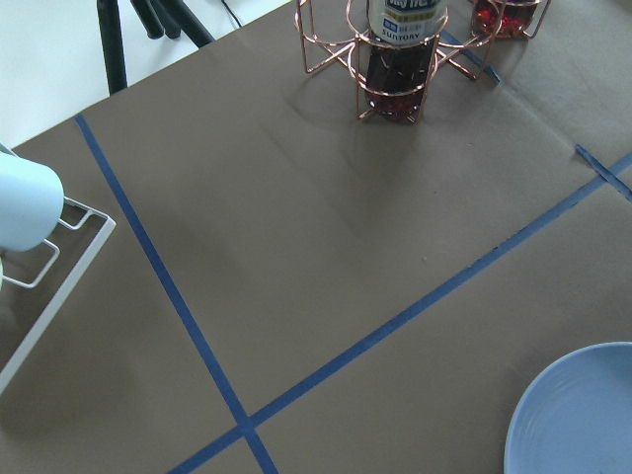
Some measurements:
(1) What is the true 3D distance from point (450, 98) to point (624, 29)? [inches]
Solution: approx. 8.6 inches
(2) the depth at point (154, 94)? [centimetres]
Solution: approx. 52.3 centimetres
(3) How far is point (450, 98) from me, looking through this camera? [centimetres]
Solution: approx. 48.7 centimetres
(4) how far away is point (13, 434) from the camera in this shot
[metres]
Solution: approx. 0.382 metres
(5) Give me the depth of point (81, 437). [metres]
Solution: approx. 0.377 metres
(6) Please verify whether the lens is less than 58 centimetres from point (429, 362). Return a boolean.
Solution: true
